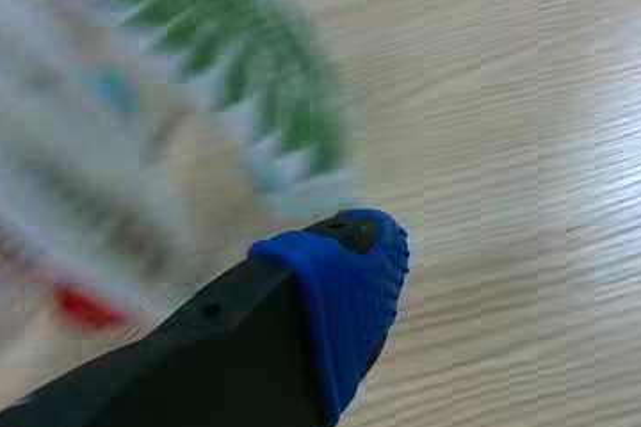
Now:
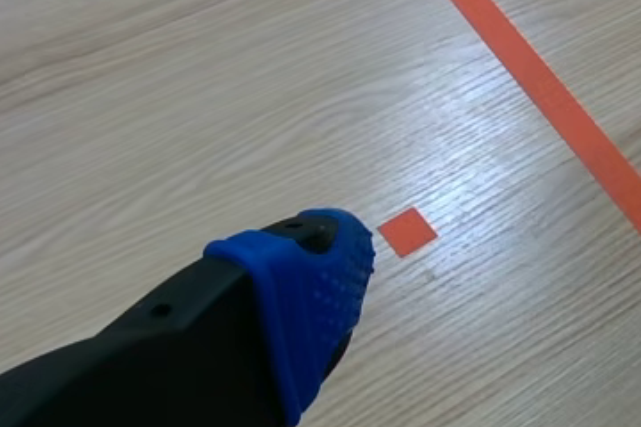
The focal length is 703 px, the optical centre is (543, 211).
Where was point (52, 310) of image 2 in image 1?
[530, 121]
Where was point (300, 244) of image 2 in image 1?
on the gripper
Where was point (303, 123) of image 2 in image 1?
out of view
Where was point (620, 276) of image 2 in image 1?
out of view
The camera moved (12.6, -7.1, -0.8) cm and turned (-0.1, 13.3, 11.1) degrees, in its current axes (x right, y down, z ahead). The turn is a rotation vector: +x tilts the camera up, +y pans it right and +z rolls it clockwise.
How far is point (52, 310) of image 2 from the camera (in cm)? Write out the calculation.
Match in image 1: (530, 121)
Lens distortion: too large to triangulate
Depth by eye ≈ 28.9 cm
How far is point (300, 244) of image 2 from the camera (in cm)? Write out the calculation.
Match in image 1: it moves with the camera, so can't triangulate
Depth by eye ≈ 10.2 cm
